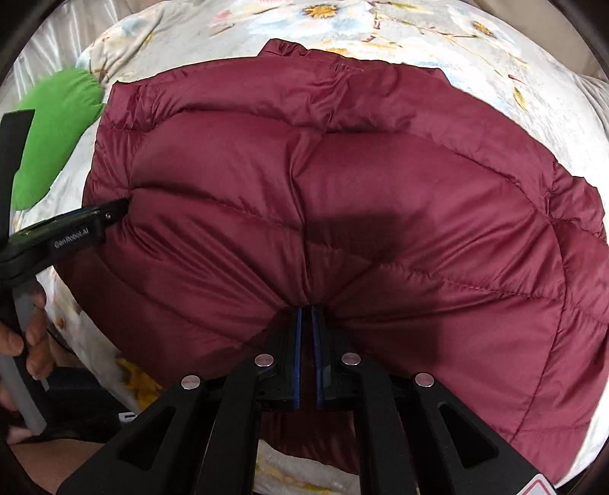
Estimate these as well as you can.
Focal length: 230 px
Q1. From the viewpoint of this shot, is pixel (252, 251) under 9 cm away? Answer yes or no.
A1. no

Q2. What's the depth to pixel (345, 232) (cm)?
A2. 10.9

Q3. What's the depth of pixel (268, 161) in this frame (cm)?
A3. 11.7

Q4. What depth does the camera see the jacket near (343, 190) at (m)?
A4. 0.107

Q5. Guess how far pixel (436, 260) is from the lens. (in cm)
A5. 9.7

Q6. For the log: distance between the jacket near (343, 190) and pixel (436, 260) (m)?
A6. 0.055

